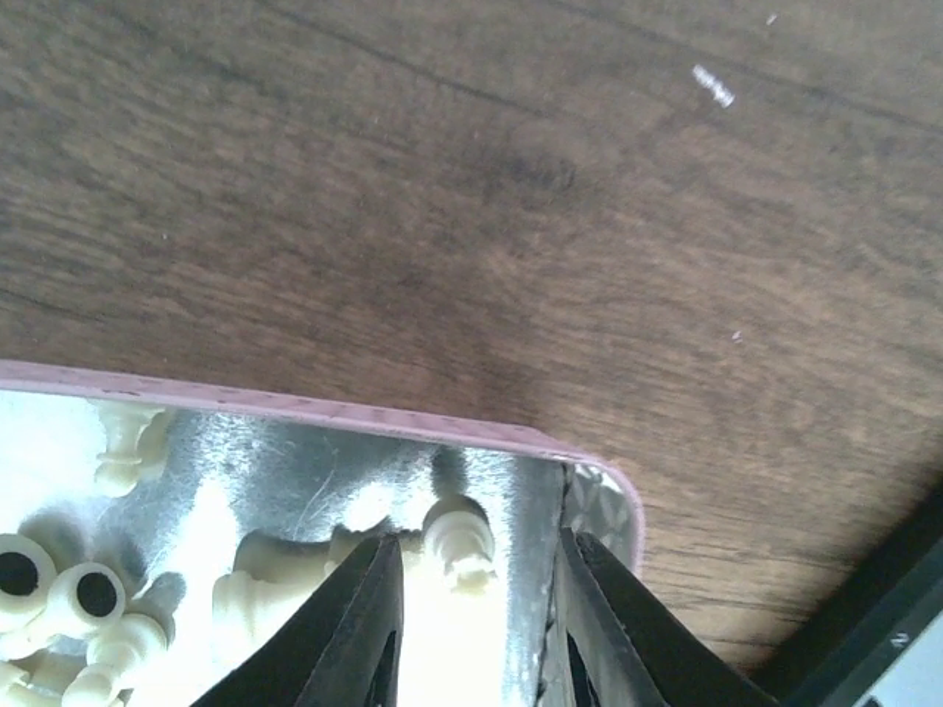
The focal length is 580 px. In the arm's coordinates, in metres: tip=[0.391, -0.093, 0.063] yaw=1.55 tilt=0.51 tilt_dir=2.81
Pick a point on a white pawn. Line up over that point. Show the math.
White pawn: pixel (120, 654)
Spot straight below the gripper: (448, 509)
Error right in the image ≈ -0.072 m
Error up in the image ≈ -0.028 m
Image right, in the arm's axes = (cos(yaw), sin(yaw)) = (cos(1.55), sin(1.55)) = (0.021, 1.000)
Image up, in the arm's axes = (-sin(yaw), cos(yaw)) = (-1.000, 0.021)
Move = error right × image right + error up × image up = -0.072 × (0.021, 1.000) + (-0.028) × (-1.000, 0.021) = (0.026, -0.073) m
Target = tip + move = (0.391, -0.093) + (0.026, -0.073) = (0.417, -0.166) m
Distance to move = √(0.026² + (-0.073)²) = 0.077 m
Lined up before moving (within 0.02 m)? 0.077 ≥ 0.02, so no
